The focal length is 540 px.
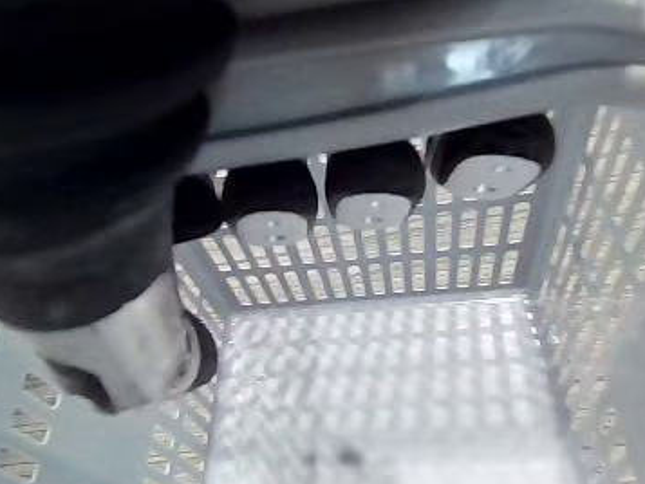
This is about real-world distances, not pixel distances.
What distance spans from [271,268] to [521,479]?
19.2 centimetres

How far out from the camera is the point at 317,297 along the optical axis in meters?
0.376

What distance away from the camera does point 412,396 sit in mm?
344

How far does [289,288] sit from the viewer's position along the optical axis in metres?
0.382

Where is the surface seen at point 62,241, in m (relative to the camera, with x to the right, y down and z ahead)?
(-0.031, 0.000, 0.062)

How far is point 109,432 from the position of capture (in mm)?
240

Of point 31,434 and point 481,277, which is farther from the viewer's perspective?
point 481,277

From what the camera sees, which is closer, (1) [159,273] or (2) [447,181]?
(1) [159,273]

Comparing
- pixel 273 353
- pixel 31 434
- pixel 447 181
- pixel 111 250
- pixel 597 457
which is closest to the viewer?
pixel 111 250

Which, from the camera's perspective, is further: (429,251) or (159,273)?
(429,251)

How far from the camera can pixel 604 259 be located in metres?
0.255

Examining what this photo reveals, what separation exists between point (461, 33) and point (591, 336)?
24.4 cm

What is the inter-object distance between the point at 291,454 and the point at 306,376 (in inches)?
1.97

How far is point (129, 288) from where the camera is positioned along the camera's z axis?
7.3 centimetres

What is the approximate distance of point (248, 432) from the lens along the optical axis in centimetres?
33.7

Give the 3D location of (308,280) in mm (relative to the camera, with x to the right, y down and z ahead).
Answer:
(-10, 26, 375)

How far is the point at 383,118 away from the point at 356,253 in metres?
0.282

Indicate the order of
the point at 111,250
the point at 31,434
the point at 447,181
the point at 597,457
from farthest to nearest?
the point at 597,457
the point at 31,434
the point at 447,181
the point at 111,250

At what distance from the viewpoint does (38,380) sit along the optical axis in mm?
198

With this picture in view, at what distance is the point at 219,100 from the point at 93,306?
3.3cm

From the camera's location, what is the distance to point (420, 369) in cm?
35.4

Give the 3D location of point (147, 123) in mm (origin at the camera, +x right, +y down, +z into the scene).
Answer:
(-19, -13, 59)

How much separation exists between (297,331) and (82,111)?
1.101 feet
